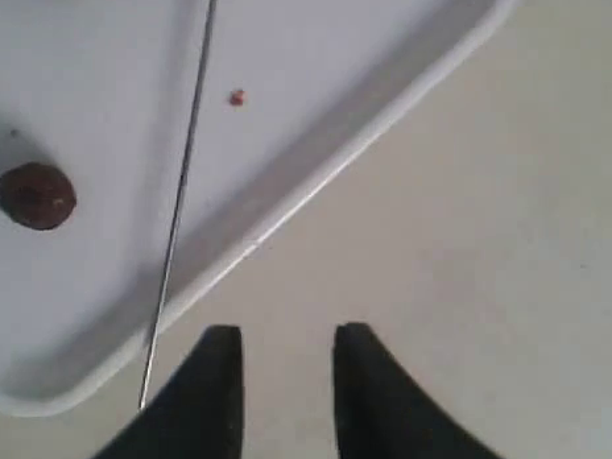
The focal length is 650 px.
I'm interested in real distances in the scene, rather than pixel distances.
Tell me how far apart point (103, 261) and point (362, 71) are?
0.387 ft

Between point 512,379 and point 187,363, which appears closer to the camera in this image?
point 187,363

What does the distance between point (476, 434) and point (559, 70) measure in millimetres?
138

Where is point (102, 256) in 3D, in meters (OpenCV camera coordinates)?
(-0.076, 0.010, 0.240)

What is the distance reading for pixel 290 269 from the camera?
24.3cm

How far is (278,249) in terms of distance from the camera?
0.239 metres

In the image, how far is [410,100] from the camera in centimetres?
23.1

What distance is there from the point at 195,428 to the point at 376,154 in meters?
0.165

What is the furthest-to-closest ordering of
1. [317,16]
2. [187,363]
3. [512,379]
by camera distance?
[512,379], [317,16], [187,363]

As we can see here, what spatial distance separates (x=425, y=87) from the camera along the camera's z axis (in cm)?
22.9

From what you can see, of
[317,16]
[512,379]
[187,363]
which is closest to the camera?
[187,363]

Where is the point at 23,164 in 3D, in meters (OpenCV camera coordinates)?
(-0.103, -0.024, 0.234)

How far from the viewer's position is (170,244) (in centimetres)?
24.0

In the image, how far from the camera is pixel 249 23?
0.229 meters

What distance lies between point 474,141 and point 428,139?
1.7 cm

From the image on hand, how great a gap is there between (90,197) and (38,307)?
46 millimetres

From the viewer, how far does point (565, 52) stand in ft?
0.763

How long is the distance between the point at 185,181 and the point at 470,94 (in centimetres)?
10.8

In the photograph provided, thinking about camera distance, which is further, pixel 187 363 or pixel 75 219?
pixel 75 219

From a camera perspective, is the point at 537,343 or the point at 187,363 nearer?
the point at 187,363

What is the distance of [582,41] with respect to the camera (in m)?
0.232

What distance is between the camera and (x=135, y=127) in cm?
23.4

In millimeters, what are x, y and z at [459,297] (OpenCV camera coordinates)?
(57, 25, 245)
